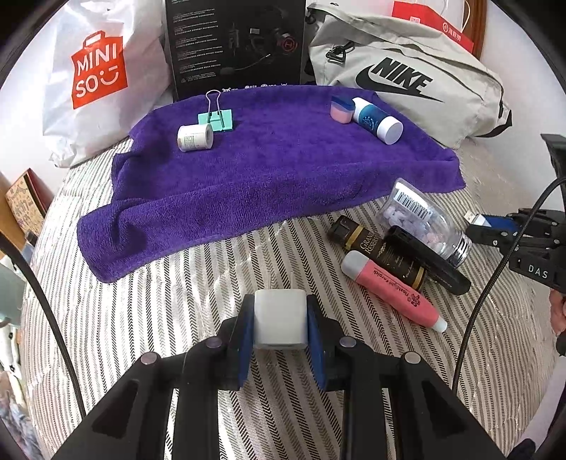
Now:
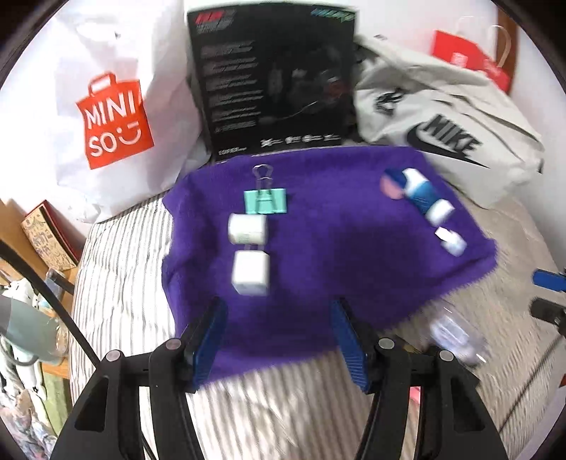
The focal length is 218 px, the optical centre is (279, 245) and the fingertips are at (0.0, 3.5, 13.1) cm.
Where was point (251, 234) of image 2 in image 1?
[195, 135]
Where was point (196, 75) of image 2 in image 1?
[168, 36]
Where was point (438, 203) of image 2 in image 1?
[387, 119]
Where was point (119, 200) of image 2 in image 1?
[93, 137]
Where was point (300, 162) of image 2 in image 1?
[251, 95]
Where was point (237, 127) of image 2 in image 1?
[200, 77]
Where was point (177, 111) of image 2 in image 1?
[149, 62]
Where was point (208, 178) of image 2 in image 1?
[169, 110]
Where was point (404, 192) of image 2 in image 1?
[352, 115]
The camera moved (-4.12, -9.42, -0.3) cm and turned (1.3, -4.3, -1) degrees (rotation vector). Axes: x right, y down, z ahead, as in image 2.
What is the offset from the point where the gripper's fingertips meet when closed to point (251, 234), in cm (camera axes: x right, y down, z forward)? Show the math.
Match in image 1: (195, 135)
Lens distortion: too large to triangulate
Depth ≈ 19.5 cm
Right of the camera = (x - centre x) × depth / focal length = (251 - 279) × 19.5 / 218 = -2.5 cm
Down from the camera = (y - centre y) × depth / focal length = (234 - 245) × 19.5 / 218 = -1.0 cm
From the fingertips = (right, down, depth) - fingertips = (-2.5, -1.0, 19.5) - (0.0, 3.5, 13.1) = (-2.5, -4.5, 6.4) cm
Between the fingers? no
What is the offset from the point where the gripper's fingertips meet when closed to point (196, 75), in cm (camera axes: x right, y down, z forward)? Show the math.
Match in image 1: (168, 36)
Lens distortion: too large to triangulate
Depth ≈ 18.5 cm
Right of the camera ≈ -9.8 cm
Down from the camera ≈ -20.2 cm
From the fingertips = (right, down, depth) - fingertips = (-9.8, -20.2, 18.5) - (0.0, 3.5, 13.1) = (-9.8, -23.7, 5.4) cm
Between the fingers? no
